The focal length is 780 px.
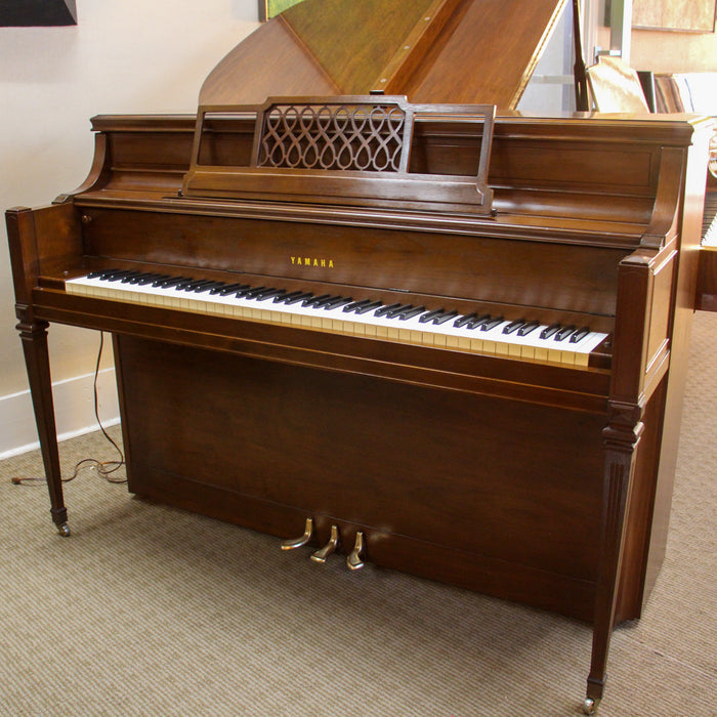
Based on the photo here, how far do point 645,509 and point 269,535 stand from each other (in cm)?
118

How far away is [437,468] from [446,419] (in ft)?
0.50

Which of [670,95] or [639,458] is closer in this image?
[639,458]

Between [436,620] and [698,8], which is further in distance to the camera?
[698,8]

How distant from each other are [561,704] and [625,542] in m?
0.41

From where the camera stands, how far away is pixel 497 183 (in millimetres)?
1893

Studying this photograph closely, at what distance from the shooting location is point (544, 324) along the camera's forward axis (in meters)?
1.75

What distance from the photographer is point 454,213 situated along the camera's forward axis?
6.05 ft

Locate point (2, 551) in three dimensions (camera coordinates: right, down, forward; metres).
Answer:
(-1.13, 0.61, 2.47)

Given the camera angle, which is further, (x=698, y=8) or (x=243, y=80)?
(x=698, y=8)

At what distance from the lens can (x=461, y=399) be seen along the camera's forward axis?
2.04m

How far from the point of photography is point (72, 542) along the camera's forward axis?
2.53m

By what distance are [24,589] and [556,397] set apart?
1652 mm

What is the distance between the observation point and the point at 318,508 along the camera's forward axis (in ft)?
7.87

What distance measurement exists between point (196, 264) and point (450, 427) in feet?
2.85

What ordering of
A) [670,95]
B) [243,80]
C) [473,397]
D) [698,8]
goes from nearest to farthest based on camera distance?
[473,397]
[243,80]
[670,95]
[698,8]

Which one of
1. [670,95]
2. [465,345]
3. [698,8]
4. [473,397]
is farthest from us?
[698,8]

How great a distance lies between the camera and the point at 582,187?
5.85 feet

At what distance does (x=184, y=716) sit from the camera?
1.77m

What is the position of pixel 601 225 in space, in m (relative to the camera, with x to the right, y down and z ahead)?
(0.53, -0.29, 1.70)

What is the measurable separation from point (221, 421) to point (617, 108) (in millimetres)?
1985

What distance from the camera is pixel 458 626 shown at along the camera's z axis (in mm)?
2086

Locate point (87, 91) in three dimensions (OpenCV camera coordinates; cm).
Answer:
(-111, -110, 321)
